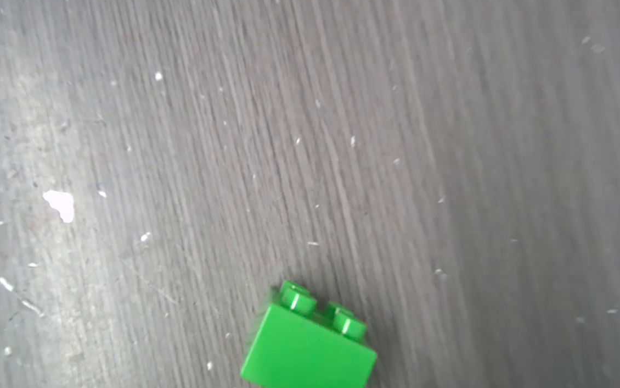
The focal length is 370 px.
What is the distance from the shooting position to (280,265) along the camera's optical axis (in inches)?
5.00

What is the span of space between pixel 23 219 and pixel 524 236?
173 millimetres

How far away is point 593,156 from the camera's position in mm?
141

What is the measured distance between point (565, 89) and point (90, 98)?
0.173m

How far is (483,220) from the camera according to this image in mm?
135

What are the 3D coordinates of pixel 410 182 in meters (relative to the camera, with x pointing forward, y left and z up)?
(0.134, -0.037, 0.003)

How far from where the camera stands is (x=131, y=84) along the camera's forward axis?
129mm

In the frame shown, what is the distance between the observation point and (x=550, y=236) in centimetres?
13.6

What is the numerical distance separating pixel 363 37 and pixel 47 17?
105 mm

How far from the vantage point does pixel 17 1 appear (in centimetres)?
12.8

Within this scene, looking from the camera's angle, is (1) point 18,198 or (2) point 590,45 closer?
(1) point 18,198

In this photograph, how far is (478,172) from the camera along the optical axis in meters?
0.136

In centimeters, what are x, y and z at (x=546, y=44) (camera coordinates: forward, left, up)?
(14.3, -9.2, 5.4)

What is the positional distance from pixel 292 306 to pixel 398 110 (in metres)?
0.077

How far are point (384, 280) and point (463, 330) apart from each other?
1.37 inches

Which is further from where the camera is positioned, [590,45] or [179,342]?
[590,45]

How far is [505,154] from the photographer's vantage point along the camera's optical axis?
5.42 inches

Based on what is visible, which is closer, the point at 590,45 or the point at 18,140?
the point at 18,140

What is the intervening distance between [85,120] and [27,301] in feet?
0.187

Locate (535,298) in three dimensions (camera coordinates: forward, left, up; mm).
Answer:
(134, -86, -37)

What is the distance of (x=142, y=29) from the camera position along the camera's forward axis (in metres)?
0.131
